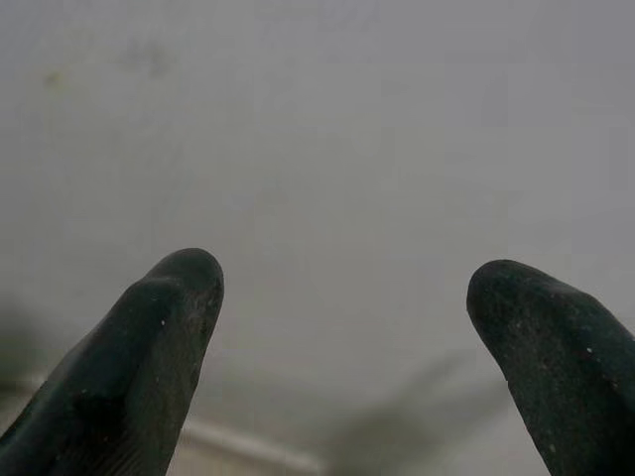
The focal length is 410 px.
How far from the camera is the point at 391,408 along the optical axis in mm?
450

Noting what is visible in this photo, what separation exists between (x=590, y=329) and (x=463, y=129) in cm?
16.2

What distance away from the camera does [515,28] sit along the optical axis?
0.567ft

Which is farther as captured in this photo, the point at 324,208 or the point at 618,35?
the point at 324,208

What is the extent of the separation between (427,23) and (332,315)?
0.24 metres

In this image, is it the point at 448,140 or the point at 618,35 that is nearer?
the point at 618,35

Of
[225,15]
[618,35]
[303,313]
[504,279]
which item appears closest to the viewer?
[504,279]

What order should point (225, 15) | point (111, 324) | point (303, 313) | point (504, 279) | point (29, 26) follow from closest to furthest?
point (111, 324) → point (504, 279) → point (225, 15) → point (29, 26) → point (303, 313)

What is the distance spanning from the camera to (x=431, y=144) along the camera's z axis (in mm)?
220

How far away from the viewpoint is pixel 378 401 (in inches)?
17.55

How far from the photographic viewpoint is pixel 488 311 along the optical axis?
95 millimetres

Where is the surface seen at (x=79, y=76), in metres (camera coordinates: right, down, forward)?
(-0.145, -0.096, 0.243)

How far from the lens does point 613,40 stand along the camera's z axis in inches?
6.62

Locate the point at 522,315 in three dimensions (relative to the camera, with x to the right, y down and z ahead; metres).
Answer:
(0.040, 0.016, 0.081)

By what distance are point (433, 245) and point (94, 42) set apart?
0.23 meters

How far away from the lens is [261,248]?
1.025 feet

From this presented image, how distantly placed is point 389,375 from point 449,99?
0.932ft

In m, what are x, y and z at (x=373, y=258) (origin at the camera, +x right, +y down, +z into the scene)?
(0.037, 0.016, 0.290)

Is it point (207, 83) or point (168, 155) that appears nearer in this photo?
point (207, 83)

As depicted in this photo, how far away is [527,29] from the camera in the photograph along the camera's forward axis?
172 mm

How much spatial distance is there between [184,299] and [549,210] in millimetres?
220

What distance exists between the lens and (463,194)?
23.6 centimetres

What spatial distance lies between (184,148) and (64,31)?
0.284 feet
